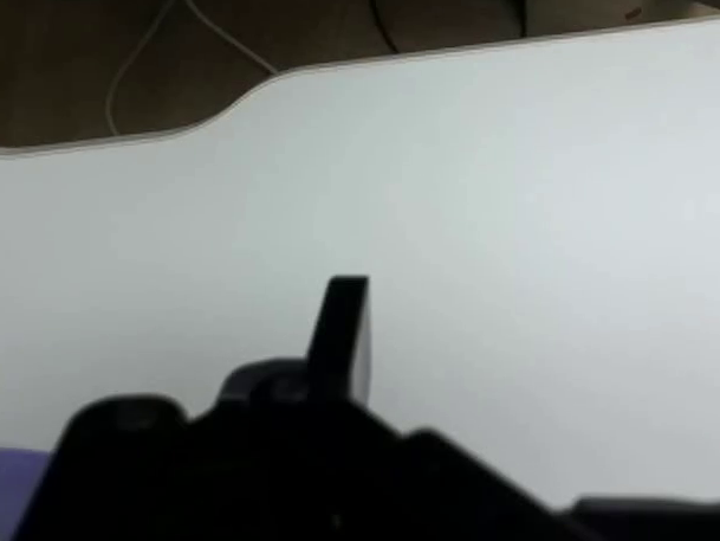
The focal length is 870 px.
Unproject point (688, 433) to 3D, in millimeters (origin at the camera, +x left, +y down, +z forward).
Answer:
(-231, 115, 597)

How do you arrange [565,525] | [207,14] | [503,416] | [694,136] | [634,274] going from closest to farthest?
1. [565,525]
2. [694,136]
3. [634,274]
4. [503,416]
5. [207,14]

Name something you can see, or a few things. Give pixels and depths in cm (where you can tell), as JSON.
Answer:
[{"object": "purple sheet", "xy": [17, 484]}, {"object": "bare white tabletop", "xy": [582, 176], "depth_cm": 53.3}]

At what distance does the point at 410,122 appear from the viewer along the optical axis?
1.732ft

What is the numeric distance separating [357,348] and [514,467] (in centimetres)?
50.8

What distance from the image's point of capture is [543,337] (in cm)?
57.6

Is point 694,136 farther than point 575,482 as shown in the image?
No

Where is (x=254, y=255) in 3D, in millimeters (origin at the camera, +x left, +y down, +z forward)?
(67, -10, 569)

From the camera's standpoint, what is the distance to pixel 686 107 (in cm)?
51.2

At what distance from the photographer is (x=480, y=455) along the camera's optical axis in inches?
24.14

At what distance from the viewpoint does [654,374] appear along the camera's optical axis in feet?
1.907

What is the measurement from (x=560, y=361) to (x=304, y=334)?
0.569ft

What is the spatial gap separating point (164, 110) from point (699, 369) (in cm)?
111.4

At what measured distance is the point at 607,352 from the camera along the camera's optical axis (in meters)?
0.577

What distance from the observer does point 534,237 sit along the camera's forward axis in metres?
0.550

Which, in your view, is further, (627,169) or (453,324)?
(453,324)

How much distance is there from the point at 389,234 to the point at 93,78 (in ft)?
3.493

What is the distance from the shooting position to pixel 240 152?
0.543 meters
